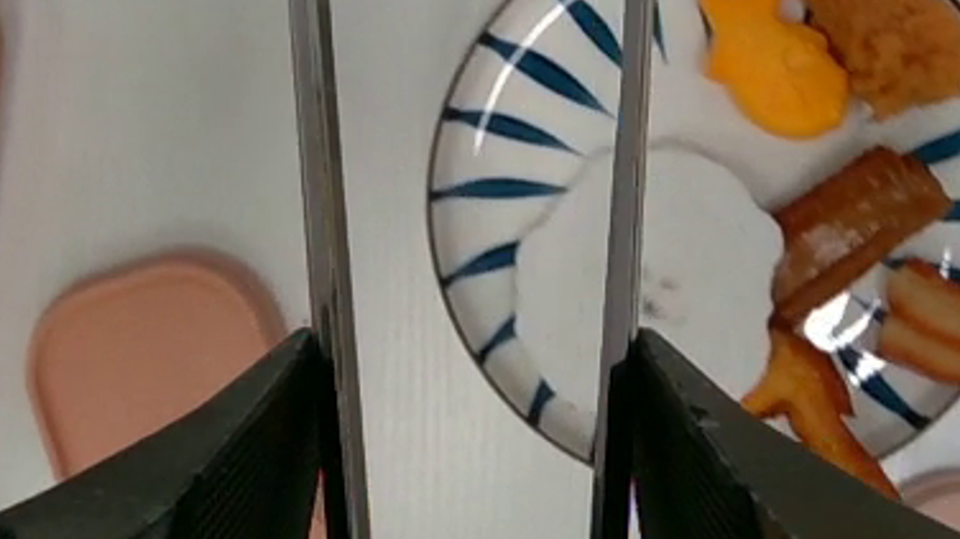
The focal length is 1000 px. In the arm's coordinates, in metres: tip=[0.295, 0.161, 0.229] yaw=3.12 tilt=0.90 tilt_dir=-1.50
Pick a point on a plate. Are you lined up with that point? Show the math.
Plate: pixel (527, 118)
Going straight down, the gripper lands at: (543, 279)
Error right in the image ≈ -0.007 m
Error up in the image ≈ 0.056 m
Image right, in the arm's axes = (cos(yaw), sin(yaw)) = (cos(3.12), sin(3.12)) = (-1.000, 0.022)
Image up, in the arm's axes = (-sin(yaw), cos(yaw)) = (-0.022, -1.000)
Move = error right × image right + error up × image up = -0.007 × (-1.000, 0.022) + 0.056 × (-0.022, -1.000) = (0.006, -0.056) m
New position = tip + move = (0.295, 0.161) + (0.006, -0.056) = (0.301, 0.105) m
Distance to move = √(0.006² + (-0.056)²) = 0.056 m
Lined up (within 0.02 m)? 0.056 ≥ 0.02, so no
